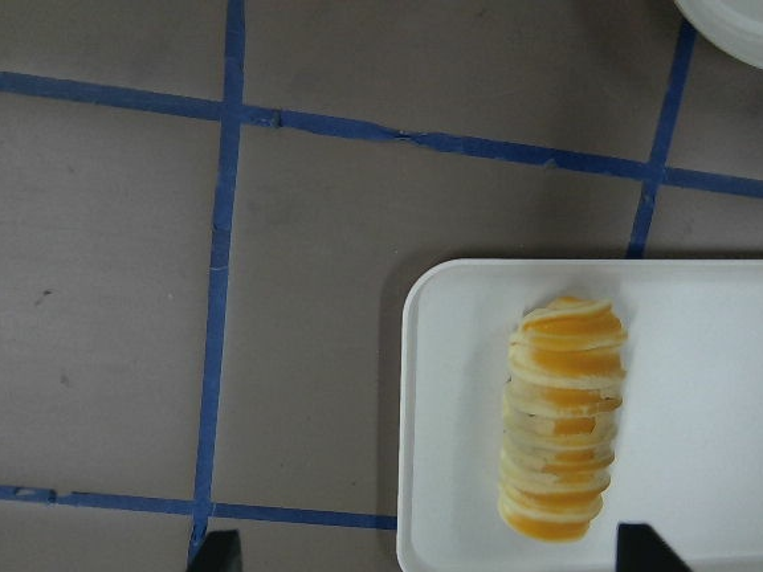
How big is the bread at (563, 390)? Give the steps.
True size ≈ 14.2 cm
Opposite edges: (548, 542), (573, 296)
Size in pixels = √((573 - 548)² + (542 - 296)²) = 247 px
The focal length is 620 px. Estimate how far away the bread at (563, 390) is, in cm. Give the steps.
Depth = focal length × true size / size in pixels = 620 × 14.2 / 247 = 35.6 cm
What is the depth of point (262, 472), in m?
0.381
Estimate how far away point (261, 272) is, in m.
0.347
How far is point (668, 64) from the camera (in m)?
0.331
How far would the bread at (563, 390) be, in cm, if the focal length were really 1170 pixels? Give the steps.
Depth = focal length × true size / size in pixels = 1170 × 14.2 / 247 = 67.3 cm
